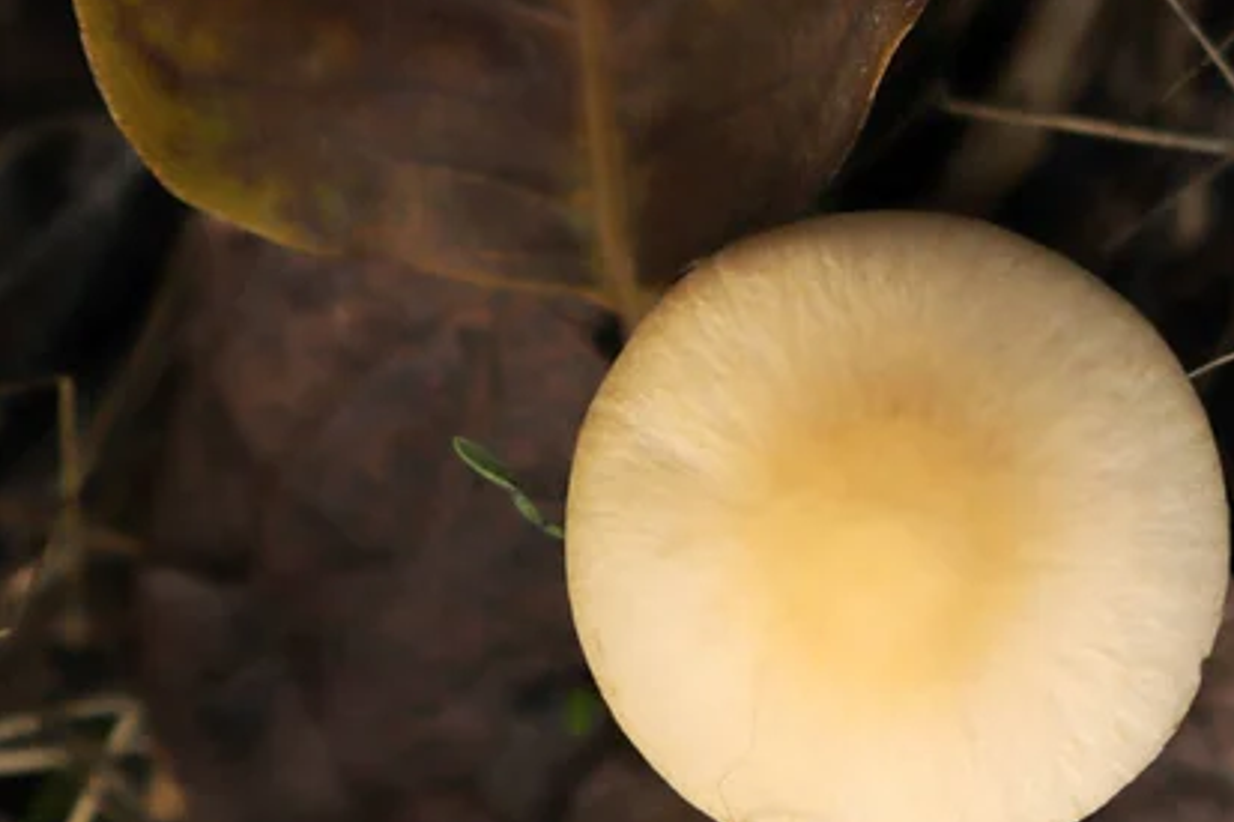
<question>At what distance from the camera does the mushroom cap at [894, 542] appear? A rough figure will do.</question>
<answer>16 centimeters</answer>
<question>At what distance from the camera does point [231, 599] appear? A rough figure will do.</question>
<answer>18 centimeters</answer>
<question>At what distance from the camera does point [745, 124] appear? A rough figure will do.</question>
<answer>17 centimeters</answer>
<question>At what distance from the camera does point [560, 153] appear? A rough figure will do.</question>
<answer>17 centimeters</answer>
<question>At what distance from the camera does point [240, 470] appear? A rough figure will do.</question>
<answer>18 centimeters</answer>
